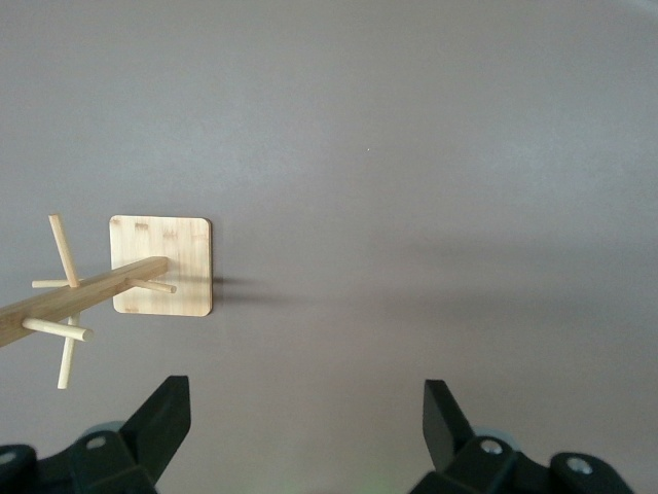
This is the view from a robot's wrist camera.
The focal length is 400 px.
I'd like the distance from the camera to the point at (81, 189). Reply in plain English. The camera sees the point at (81, 189) at a depth of 63.1 centimetres.
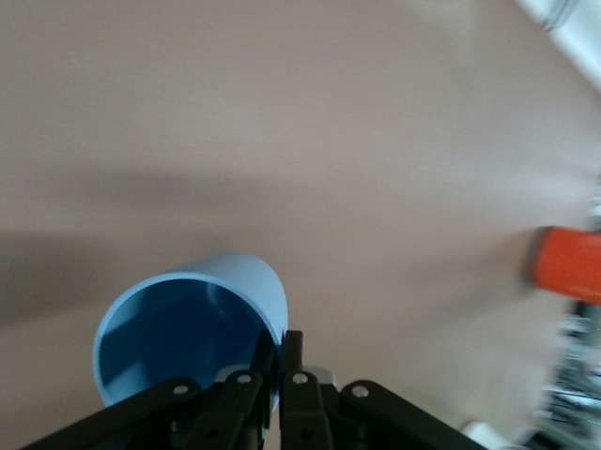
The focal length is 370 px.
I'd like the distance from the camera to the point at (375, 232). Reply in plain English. The camera sees the point at (375, 232) at a depth of 52.9 centimetres.
